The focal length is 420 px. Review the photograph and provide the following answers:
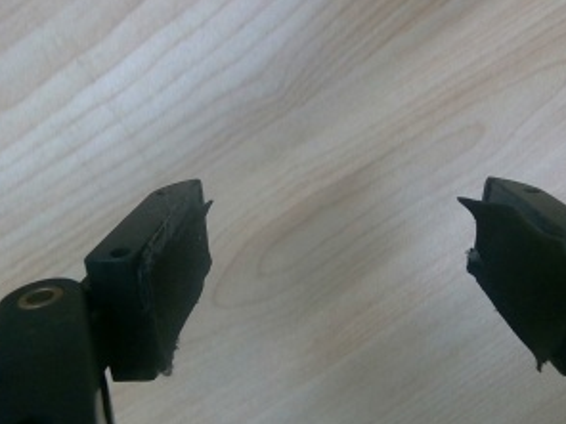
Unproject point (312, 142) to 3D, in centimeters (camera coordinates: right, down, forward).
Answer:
(1.2, -2.7, 16.2)

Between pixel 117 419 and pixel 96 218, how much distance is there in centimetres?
8.2

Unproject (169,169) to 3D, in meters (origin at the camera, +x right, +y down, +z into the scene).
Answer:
(-0.044, -0.017, 0.168)

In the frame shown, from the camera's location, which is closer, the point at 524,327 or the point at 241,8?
the point at 524,327

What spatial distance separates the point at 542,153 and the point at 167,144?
5.78 inches

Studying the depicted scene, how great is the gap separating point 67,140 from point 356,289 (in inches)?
5.07

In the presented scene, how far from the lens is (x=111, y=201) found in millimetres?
170

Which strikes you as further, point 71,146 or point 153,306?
point 71,146

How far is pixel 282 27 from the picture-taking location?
163mm

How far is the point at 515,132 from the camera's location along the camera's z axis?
0.508ft

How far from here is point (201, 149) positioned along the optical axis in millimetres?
167

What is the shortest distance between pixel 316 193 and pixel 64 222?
0.101m

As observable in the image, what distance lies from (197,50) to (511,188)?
12.7 centimetres

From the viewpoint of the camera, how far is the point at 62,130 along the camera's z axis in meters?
0.172

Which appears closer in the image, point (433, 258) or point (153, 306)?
point (153, 306)

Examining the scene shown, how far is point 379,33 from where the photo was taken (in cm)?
15.9

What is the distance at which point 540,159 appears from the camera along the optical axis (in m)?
0.154

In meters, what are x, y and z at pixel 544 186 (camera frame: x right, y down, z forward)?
(0.102, -0.010, 0.154)

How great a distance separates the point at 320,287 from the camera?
16.3 cm

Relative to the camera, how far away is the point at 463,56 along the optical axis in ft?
0.513

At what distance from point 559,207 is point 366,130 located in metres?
0.087
